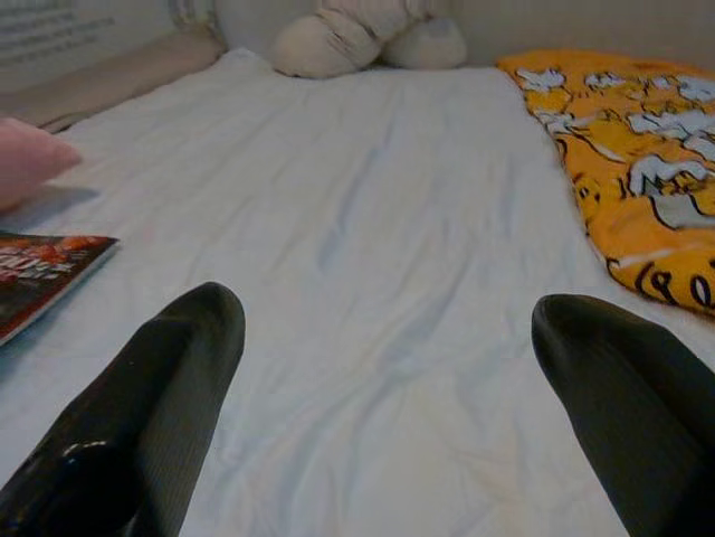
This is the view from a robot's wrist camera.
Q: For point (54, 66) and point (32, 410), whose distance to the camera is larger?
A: point (54, 66)
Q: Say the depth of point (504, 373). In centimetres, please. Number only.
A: 32.1
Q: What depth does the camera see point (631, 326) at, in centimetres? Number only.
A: 7.7
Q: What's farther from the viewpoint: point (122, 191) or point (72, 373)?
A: point (122, 191)
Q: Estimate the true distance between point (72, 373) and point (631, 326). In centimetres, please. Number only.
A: 35.2
